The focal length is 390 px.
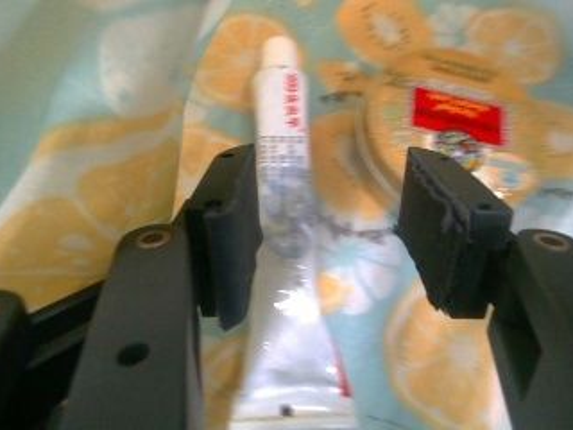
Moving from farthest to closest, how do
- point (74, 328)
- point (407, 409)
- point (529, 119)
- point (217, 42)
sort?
point (217, 42)
point (529, 119)
point (407, 409)
point (74, 328)

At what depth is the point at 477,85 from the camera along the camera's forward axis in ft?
0.482

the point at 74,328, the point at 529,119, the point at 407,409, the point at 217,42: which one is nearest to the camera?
the point at 74,328

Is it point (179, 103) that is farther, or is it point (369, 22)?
point (369, 22)

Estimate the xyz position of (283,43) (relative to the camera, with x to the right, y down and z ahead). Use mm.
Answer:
(-1, -67, 151)

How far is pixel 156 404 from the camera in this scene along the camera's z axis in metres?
0.044

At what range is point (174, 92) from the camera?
15.4 centimetres

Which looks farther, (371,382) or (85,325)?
(371,382)

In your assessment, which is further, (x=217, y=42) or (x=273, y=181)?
(x=217, y=42)

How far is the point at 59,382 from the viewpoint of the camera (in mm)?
67

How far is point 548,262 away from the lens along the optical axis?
64 mm

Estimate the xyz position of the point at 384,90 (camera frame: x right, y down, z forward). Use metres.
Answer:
(0.036, -0.046, 0.142)

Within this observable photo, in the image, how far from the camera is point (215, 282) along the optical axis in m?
0.082

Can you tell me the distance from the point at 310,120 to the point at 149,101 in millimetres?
63

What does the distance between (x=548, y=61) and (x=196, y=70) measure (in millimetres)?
172

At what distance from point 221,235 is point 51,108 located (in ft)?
0.339

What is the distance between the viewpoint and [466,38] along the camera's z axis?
0.619 feet

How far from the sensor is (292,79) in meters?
0.140

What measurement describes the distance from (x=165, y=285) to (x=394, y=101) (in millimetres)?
111

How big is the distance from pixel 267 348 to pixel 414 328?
55 mm

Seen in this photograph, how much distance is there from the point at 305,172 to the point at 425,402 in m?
0.085

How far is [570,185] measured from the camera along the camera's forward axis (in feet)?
0.495

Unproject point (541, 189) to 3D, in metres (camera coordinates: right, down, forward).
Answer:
(0.104, -0.011, 0.153)
